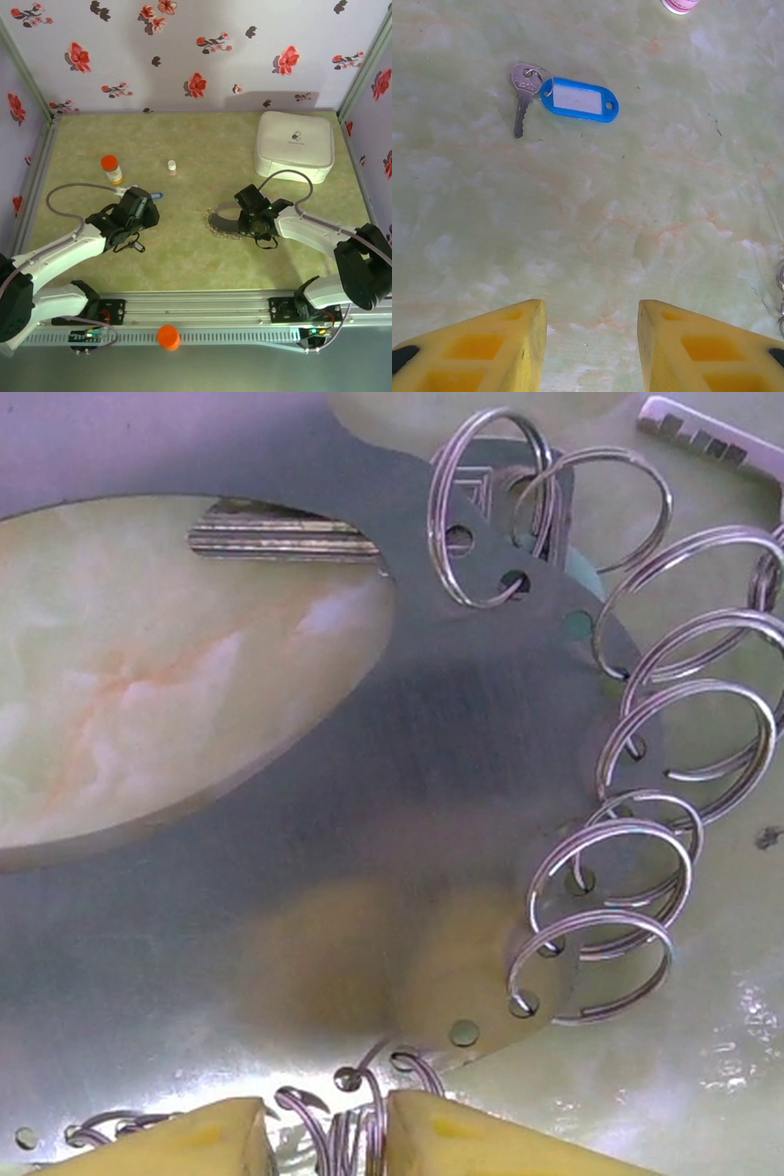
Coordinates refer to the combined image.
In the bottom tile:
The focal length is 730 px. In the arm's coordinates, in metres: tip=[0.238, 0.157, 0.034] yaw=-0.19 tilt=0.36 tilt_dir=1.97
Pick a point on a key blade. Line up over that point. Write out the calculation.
Key blade: at (271, 533)
Going straight down, the gripper lands at: (354, 1055)
Offset right in the picture ≈ -0.010 m
Offset up in the picture ≈ 0.079 m
Picture right, in the arm's axes = (cos(yaw), sin(yaw)) = (cos(-0.19), sin(-0.19)) = (0.982, -0.189)
Picture up, in the arm's axes = (-sin(yaw), cos(yaw)) = (0.189, 0.982)
Move = offset right × picture right + offset up × picture up = -0.010 × (0.982, -0.189) + 0.079 × (0.189, 0.982) = (0.005, 0.079) m
New position = tip + move = (0.238, 0.157) + (0.005, 0.079) = (0.243, 0.236) m
Length of the move = √(0.005² + 0.079²) = 0.079 m
Already lined up (within 0.02 m)? 0.079 ≥ 0.02, so no
